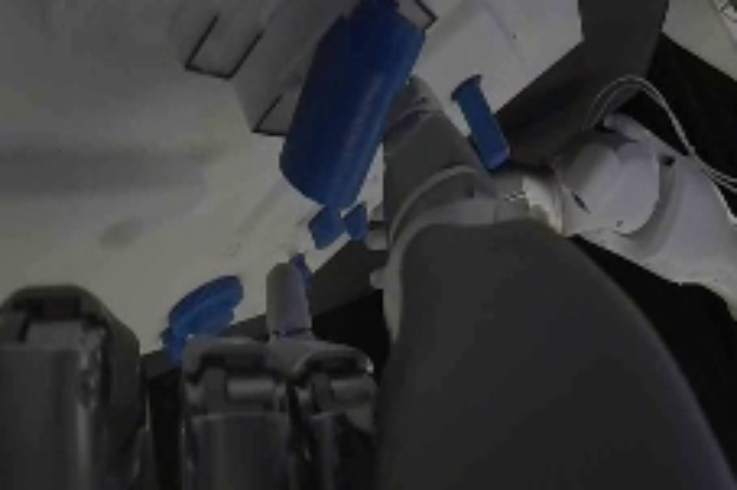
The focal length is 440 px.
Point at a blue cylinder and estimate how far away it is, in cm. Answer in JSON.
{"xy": [368, 53], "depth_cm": 12.7}
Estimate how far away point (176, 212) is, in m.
0.173
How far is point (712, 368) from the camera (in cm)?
112.6
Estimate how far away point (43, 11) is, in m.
0.075
